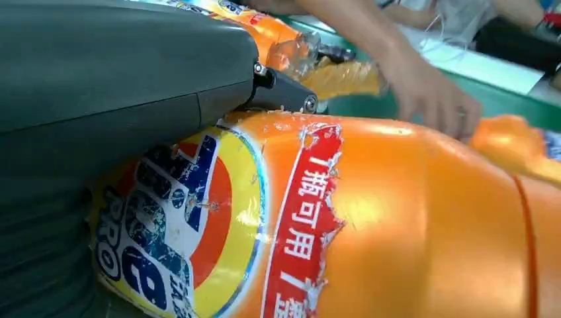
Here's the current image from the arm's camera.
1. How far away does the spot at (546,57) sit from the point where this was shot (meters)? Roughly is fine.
0.76 meters
